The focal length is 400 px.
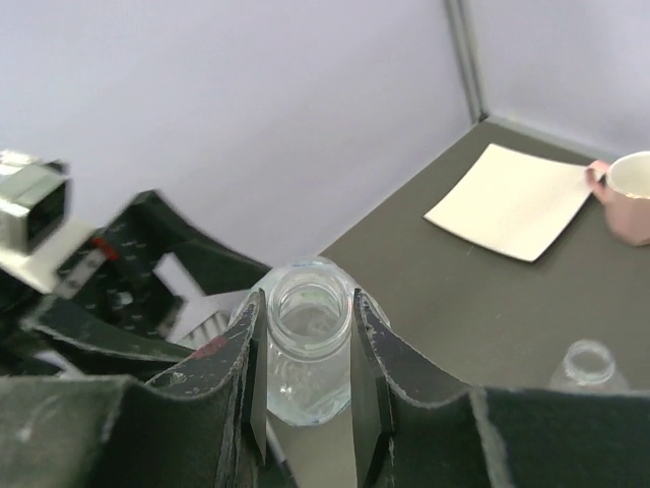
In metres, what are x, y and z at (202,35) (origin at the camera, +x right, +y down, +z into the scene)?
(-0.179, -0.311, 0.579)

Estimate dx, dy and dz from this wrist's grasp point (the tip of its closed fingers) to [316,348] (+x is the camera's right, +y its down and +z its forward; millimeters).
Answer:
(0, 21, 13)

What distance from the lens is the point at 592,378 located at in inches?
18.70

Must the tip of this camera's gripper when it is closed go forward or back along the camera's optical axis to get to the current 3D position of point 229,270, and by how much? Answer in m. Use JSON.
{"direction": "forward", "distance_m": 0.173}

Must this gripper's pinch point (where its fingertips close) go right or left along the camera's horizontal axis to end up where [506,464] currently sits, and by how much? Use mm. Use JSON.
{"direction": "right", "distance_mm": 18}

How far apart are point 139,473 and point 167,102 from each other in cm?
65.3

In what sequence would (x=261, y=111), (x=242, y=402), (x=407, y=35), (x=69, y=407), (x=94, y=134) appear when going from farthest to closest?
(x=407, y=35), (x=261, y=111), (x=94, y=134), (x=242, y=402), (x=69, y=407)

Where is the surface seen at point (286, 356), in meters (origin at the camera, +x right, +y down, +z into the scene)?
(-0.015, 0.044, 0.159)

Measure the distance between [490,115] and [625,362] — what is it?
596 millimetres

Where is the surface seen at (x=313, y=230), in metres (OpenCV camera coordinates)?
(-0.025, -0.036, 0.852)

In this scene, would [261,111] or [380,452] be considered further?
[261,111]

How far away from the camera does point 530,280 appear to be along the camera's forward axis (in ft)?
1.944

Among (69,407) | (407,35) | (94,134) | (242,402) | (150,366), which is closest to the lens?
(69,407)

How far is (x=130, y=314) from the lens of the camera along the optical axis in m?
0.277

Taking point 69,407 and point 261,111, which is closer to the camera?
point 69,407

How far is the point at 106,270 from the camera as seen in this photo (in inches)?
10.69

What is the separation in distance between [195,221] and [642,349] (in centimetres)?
68.6

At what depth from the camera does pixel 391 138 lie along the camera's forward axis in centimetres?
83.1

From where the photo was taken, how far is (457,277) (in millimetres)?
651

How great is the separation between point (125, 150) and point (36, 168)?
408 millimetres

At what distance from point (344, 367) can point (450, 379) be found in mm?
93

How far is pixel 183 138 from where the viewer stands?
2.092 ft

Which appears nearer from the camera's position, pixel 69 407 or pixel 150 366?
pixel 69 407

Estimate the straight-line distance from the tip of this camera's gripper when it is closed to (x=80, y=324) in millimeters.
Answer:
158

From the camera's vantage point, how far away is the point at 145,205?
0.966 feet

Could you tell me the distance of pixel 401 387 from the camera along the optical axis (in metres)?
0.069

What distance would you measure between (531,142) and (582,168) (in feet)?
0.443
